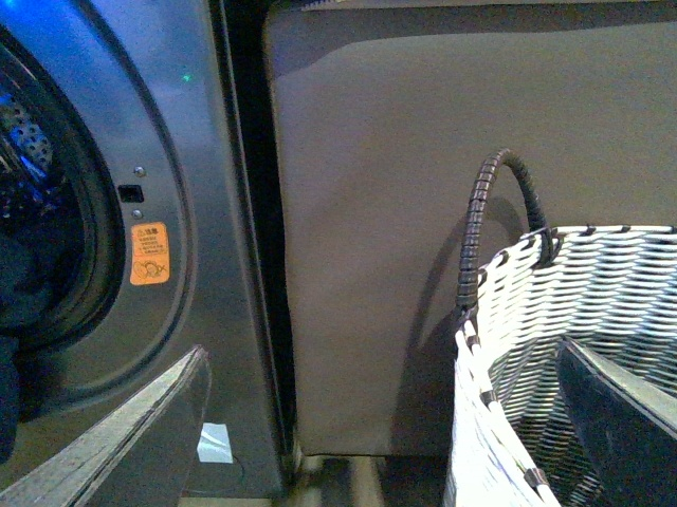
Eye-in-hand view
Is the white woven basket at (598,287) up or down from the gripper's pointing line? Down
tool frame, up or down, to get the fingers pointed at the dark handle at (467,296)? Down
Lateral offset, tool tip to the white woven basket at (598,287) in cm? Right: 22.9cm
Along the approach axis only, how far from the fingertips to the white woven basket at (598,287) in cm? 24.3cm
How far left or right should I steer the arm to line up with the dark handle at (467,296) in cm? Right: 6.5cm
